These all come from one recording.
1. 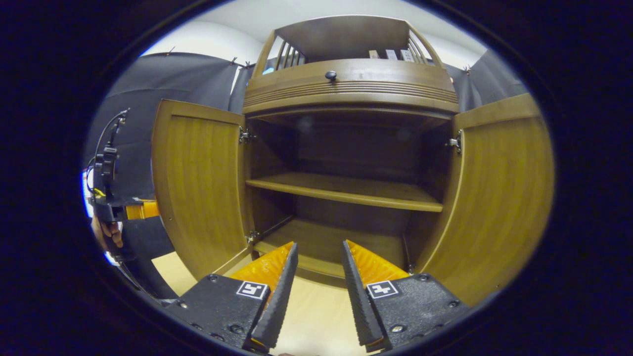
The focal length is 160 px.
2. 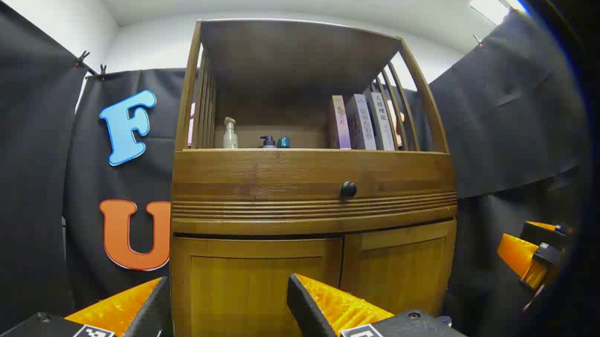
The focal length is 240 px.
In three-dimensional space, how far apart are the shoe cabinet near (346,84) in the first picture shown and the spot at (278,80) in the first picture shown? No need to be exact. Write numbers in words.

eighteen centimetres

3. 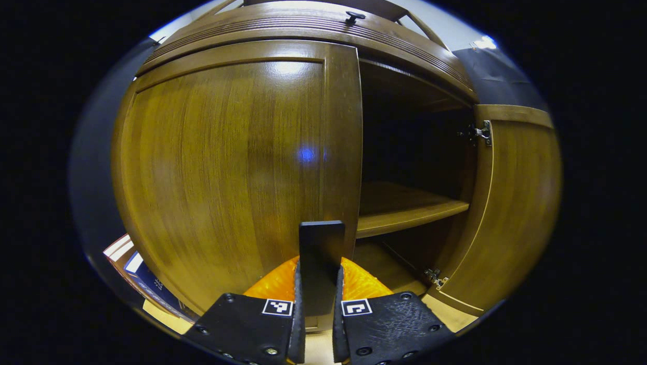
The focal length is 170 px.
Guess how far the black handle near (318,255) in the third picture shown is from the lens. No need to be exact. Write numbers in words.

eleven centimetres

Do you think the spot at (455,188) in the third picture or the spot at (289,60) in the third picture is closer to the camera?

the spot at (289,60) in the third picture

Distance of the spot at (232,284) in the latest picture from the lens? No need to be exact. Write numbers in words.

fourteen centimetres

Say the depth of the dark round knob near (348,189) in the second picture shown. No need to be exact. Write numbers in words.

thirty-seven centimetres

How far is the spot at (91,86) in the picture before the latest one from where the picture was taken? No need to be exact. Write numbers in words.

seventy centimetres

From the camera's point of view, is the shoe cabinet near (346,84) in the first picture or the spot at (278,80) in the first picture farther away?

the spot at (278,80) in the first picture

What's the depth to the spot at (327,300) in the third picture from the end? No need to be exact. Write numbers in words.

thirty-six centimetres

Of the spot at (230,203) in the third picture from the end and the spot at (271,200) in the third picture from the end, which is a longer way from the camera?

the spot at (271,200) in the third picture from the end

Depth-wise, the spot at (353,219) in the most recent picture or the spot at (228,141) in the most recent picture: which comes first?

the spot at (228,141) in the most recent picture

